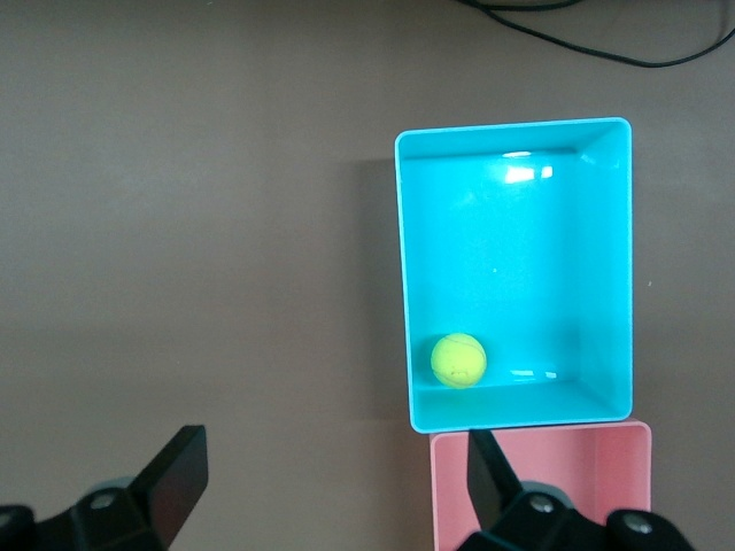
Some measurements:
The gap between the jaw tips and the yellow-green tennis ball is about three hundred sixty-nine millimetres.
